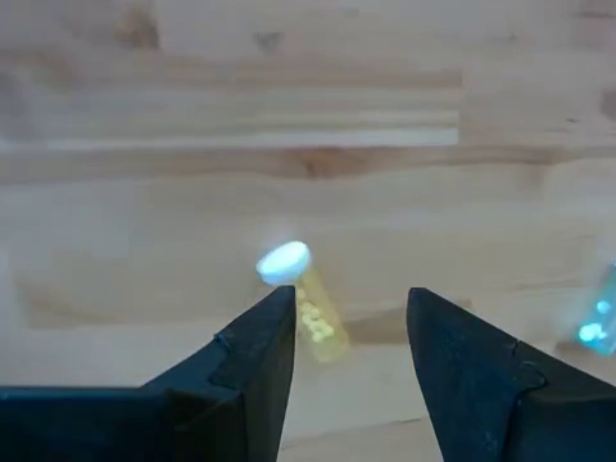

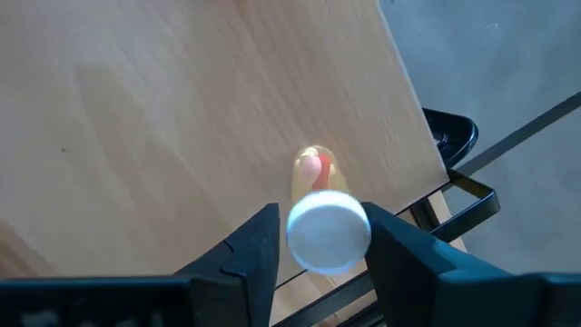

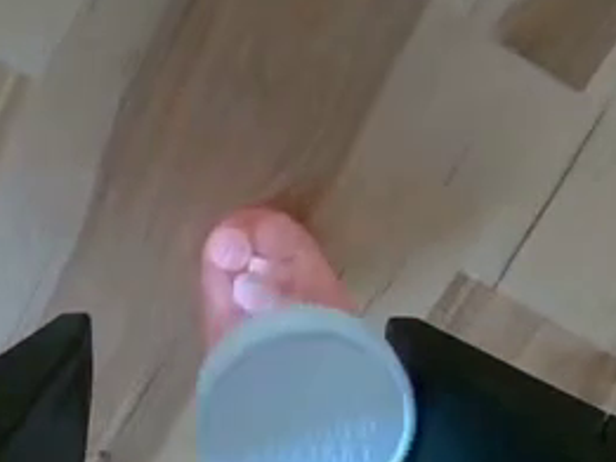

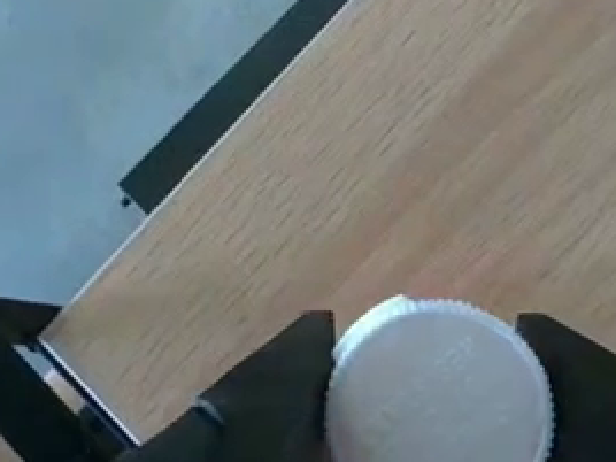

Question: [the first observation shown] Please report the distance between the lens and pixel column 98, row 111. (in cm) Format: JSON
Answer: {"answer_cm": 19.7}

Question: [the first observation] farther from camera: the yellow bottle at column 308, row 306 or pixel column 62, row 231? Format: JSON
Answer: {"answer": "yellow bottle at column 308, row 306"}

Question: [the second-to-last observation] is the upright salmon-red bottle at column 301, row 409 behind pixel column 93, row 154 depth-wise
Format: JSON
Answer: {"answer": false}

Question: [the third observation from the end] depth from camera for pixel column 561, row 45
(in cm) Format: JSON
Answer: {"answer_cm": 129.4}

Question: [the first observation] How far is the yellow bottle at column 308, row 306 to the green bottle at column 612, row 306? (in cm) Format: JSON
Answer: {"answer_cm": 20.7}

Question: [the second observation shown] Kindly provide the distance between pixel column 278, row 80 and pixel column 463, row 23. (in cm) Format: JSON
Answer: {"answer_cm": 135.0}

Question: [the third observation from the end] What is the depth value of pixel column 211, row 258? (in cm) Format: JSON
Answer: {"answer_cm": 6.5}

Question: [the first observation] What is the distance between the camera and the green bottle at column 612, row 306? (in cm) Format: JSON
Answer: {"answer_cm": 27.1}

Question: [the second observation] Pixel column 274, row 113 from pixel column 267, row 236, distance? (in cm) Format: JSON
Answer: {"answer_cm": 7.3}

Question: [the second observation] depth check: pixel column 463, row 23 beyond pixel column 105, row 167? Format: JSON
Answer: {"answer": true}

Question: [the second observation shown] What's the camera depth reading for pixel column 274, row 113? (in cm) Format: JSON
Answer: {"answer_cm": 13.7}

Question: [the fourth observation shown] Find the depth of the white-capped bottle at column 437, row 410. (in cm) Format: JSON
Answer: {"answer_cm": 8.4}

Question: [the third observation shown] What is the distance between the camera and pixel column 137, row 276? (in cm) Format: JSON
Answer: {"answer_cm": 15.0}

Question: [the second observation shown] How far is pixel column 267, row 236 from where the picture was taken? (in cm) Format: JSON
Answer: {"answer_cm": 7.8}

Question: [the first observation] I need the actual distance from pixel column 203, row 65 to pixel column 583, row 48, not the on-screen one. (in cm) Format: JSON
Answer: {"answer_cm": 21.2}

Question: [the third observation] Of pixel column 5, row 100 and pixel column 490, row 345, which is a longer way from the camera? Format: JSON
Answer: {"answer": "pixel column 490, row 345"}

